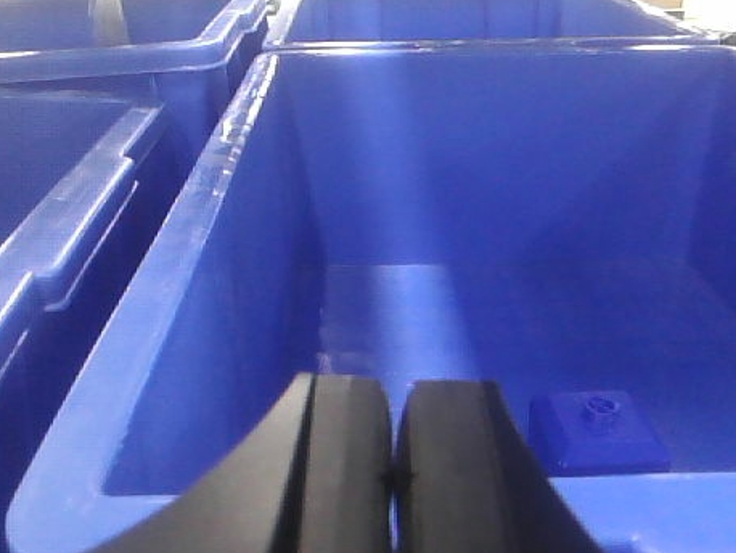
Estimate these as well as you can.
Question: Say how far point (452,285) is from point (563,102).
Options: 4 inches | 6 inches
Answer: 6 inches

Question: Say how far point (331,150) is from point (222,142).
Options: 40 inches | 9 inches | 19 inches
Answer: 9 inches

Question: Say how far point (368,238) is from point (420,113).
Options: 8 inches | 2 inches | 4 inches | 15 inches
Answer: 4 inches

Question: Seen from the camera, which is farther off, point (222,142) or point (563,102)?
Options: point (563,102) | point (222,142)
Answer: point (563,102)

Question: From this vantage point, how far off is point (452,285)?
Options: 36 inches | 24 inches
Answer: 24 inches

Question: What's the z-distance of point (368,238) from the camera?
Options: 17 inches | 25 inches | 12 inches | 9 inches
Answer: 25 inches

